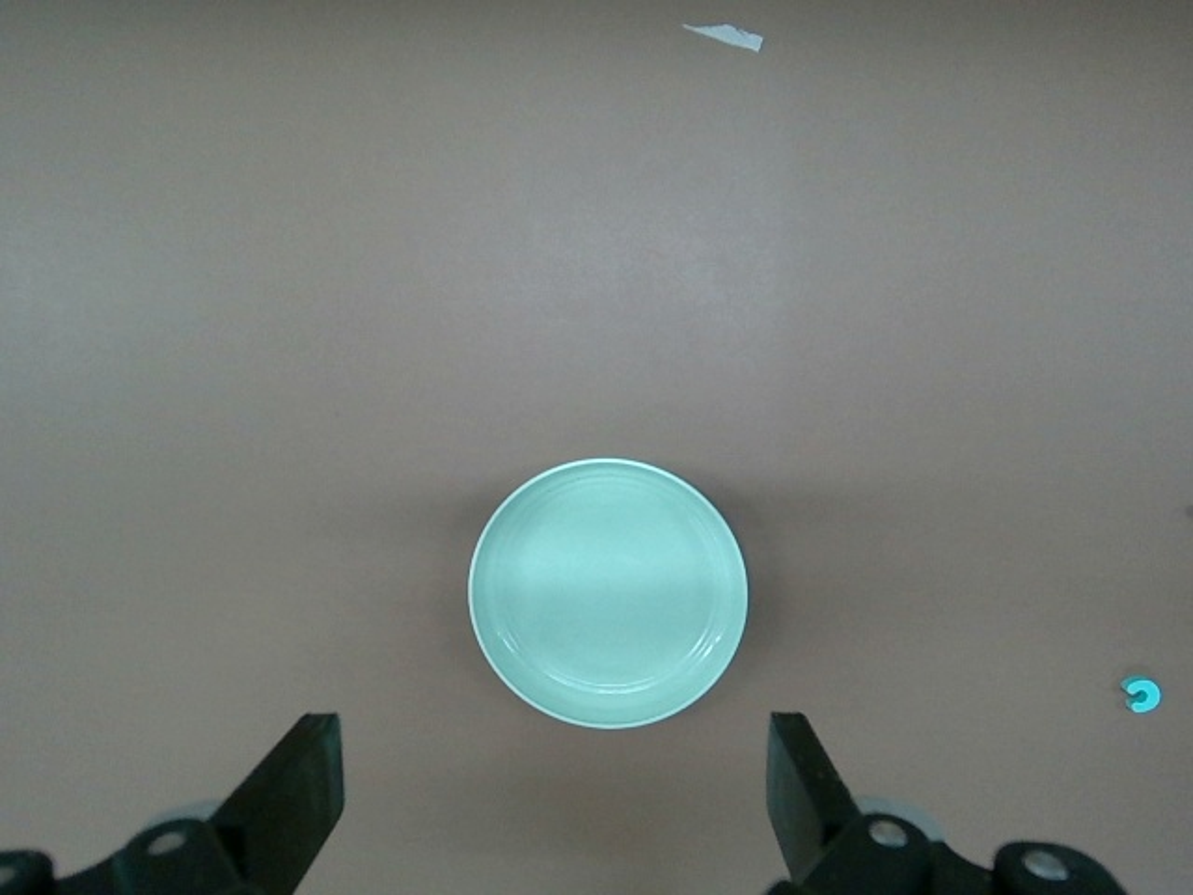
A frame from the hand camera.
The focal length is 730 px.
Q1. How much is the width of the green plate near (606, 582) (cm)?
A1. 19.5 cm.

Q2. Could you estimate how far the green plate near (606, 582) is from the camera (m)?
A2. 0.526 m.

